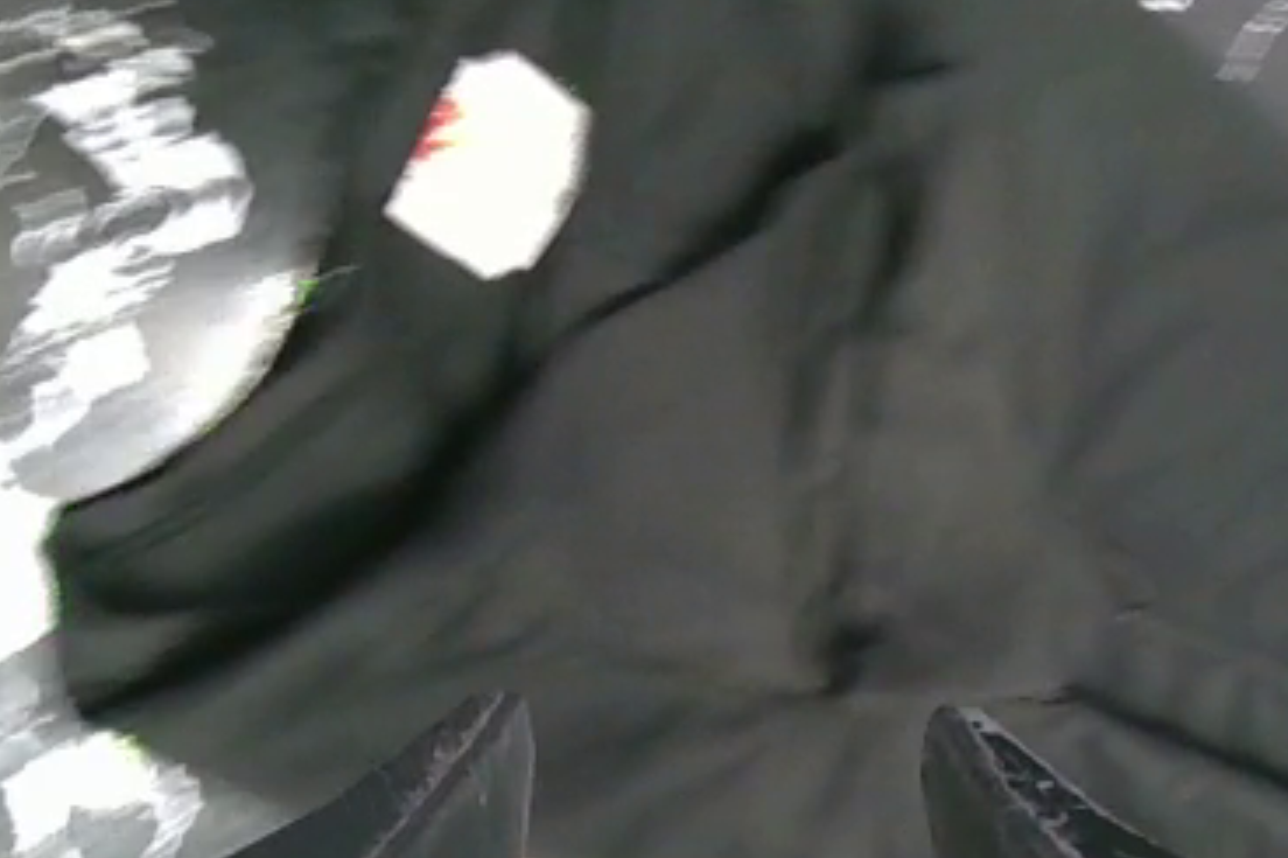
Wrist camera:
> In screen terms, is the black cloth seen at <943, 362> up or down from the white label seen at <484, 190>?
down
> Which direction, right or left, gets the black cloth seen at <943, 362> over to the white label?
left
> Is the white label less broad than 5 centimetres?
Yes.
